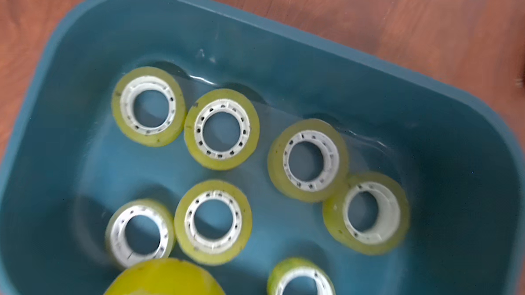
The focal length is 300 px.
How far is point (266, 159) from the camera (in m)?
0.20
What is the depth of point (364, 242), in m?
0.18
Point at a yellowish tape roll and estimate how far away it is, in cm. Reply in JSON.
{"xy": [145, 80], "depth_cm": 19.4}
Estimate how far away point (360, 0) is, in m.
0.22
